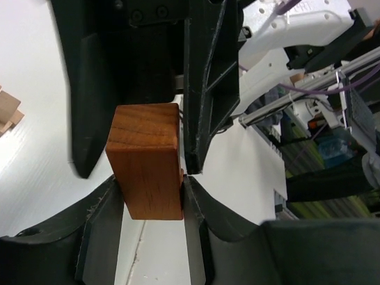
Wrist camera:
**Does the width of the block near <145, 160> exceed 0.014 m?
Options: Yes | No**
Yes

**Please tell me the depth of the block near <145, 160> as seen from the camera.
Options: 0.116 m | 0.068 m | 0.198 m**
0.116 m

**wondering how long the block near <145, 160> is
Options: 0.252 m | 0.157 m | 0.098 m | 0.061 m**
0.061 m

